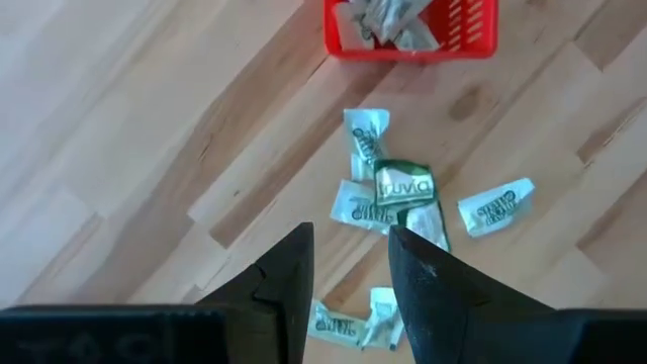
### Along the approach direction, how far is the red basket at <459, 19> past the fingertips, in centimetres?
About 18.2 centimetres

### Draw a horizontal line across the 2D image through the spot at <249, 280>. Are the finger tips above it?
Yes

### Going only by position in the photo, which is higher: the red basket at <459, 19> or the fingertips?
The red basket at <459, 19>

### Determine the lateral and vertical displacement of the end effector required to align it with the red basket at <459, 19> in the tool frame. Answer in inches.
Right by 3.6 inches; up by 3.5 inches

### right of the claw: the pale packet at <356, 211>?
Yes

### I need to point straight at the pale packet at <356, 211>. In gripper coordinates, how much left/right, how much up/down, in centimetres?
Right by 1.4 centimetres; down by 5.8 centimetres

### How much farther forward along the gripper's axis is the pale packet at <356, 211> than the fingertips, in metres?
About 0.151 metres

